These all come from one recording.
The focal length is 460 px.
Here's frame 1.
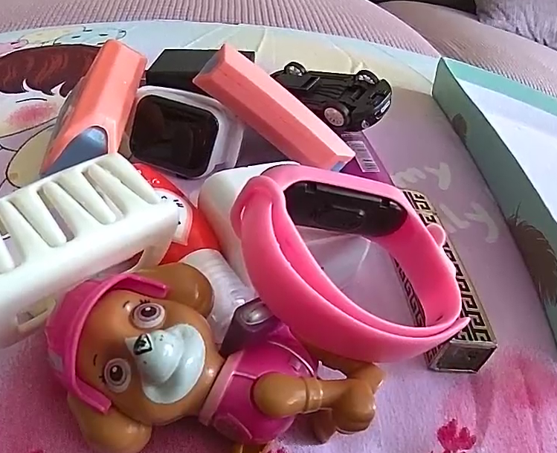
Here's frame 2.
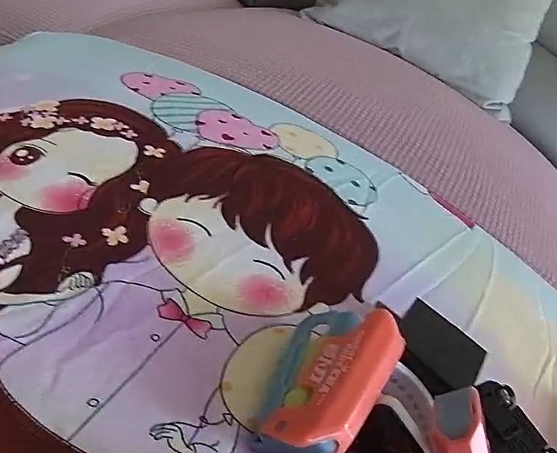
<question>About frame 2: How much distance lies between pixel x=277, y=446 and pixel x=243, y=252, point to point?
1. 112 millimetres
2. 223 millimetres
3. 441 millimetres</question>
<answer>1</answer>
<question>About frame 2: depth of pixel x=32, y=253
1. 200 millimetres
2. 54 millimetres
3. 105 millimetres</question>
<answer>1</answer>
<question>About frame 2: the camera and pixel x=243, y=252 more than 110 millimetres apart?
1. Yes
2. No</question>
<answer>1</answer>
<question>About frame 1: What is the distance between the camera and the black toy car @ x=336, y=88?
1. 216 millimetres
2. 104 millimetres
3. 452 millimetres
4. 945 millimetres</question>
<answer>1</answer>
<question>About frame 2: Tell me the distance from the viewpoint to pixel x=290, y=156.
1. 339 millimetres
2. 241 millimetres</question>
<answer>1</answer>
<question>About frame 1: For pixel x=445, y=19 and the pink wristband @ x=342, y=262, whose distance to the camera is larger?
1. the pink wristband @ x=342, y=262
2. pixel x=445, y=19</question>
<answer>2</answer>
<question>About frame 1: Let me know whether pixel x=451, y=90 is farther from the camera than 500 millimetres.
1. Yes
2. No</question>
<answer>2</answer>
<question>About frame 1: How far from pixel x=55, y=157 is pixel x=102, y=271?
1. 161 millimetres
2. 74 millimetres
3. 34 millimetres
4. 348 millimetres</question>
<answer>2</answer>
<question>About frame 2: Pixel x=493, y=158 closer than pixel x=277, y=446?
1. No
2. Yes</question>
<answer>1</answer>
